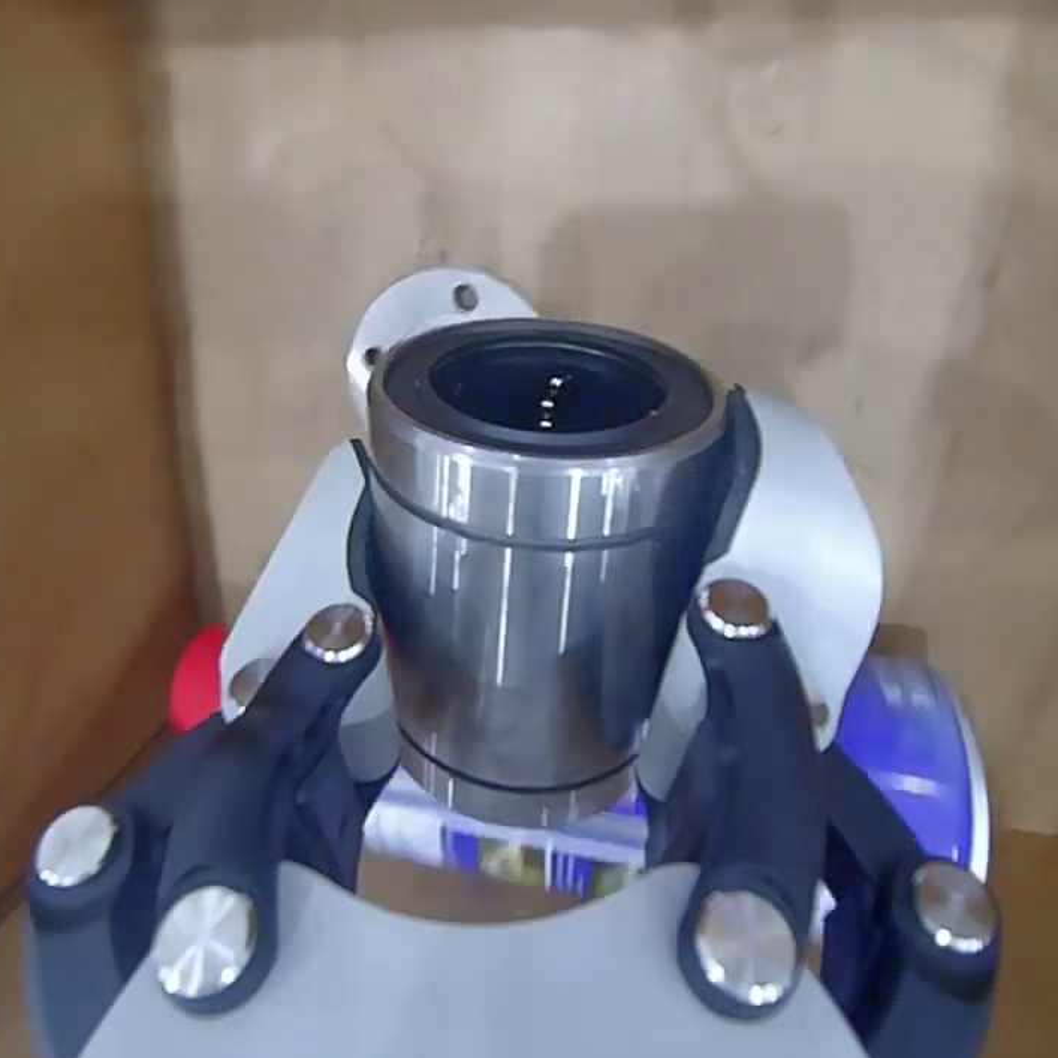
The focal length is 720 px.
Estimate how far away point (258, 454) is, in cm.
21.3
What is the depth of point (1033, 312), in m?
0.154
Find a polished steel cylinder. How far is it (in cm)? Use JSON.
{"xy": [549, 464], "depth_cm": 8.4}
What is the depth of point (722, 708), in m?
0.077
